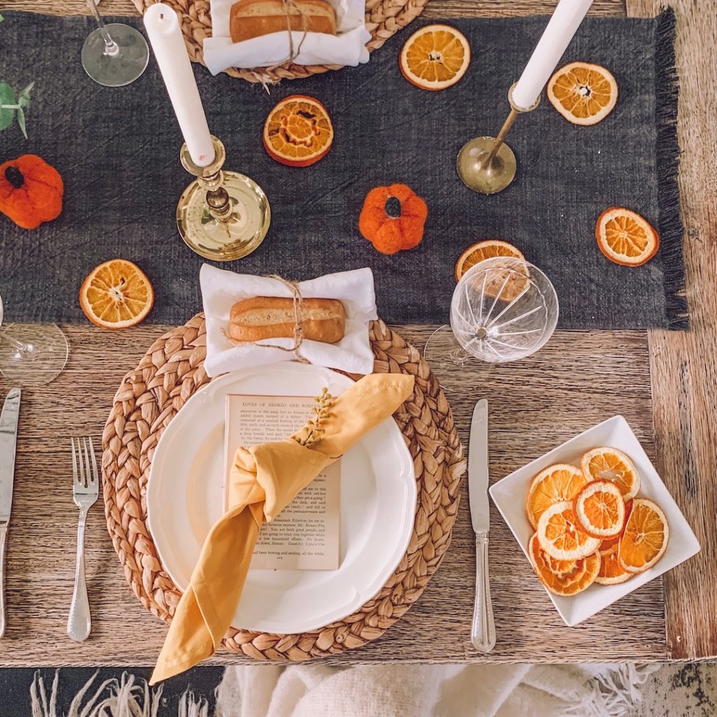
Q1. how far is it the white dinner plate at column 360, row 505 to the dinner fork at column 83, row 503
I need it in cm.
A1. 27.5

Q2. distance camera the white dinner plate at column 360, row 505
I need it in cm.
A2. 105.7

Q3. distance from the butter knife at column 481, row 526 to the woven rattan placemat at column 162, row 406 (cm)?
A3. 34.0

